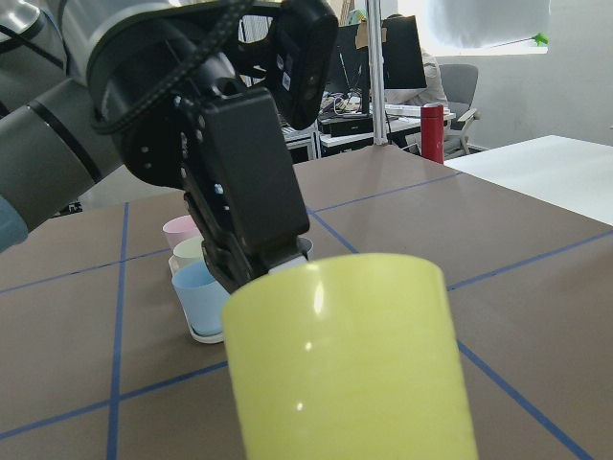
The distance from the camera to pixel 553,233 exceeds that to pixel 252,315 by 595 mm.
Depth comparison of pixel 267,339 and pixel 103,126: the farther is pixel 103,126.
From the viewpoint, pixel 89,341 is farther than pixel 34,402 by approximately 102 mm.
The vector from pixel 89,341 to pixel 103,126 has a length of 516 mm.
